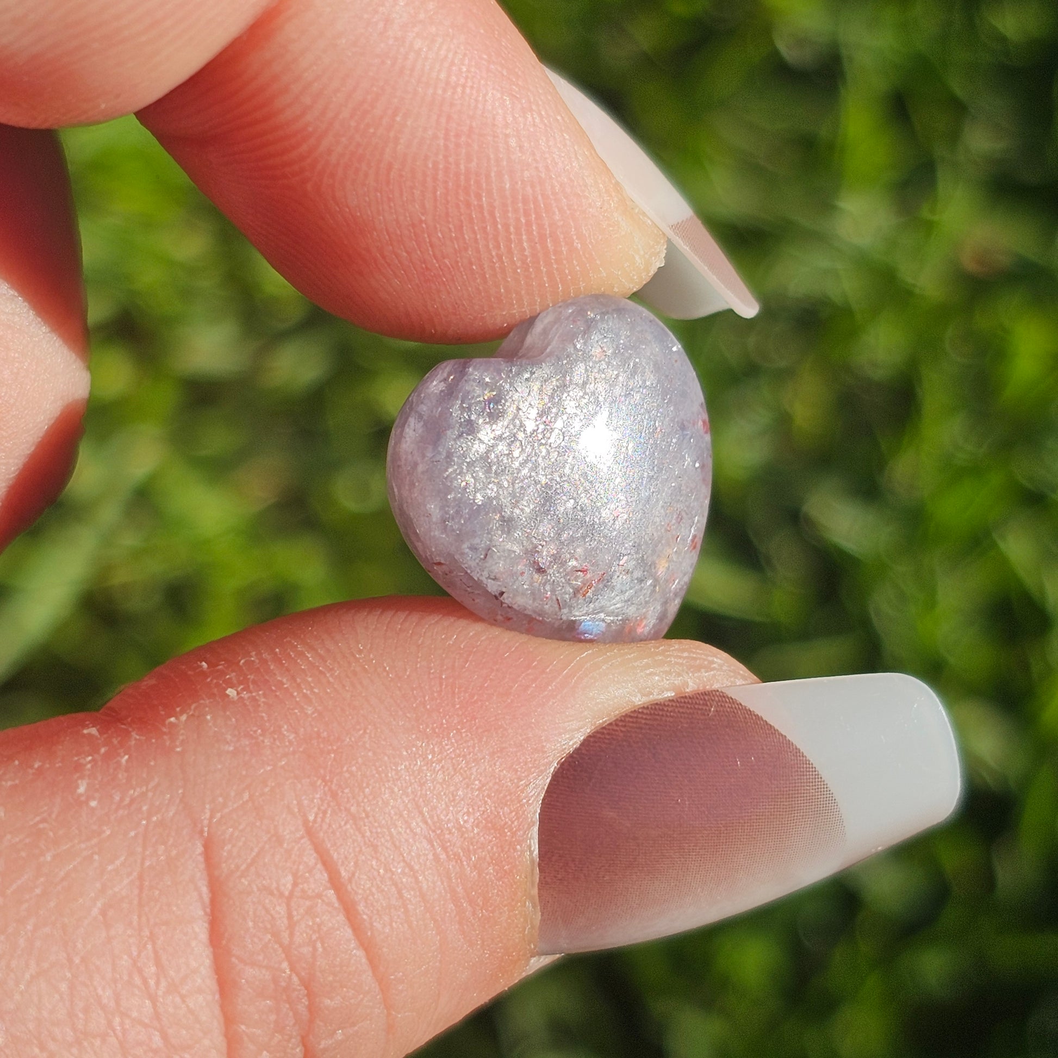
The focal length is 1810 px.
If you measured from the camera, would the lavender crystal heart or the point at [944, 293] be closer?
the lavender crystal heart
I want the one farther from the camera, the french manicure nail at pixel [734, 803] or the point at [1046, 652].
the point at [1046, 652]
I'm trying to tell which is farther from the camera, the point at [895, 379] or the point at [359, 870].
the point at [895, 379]
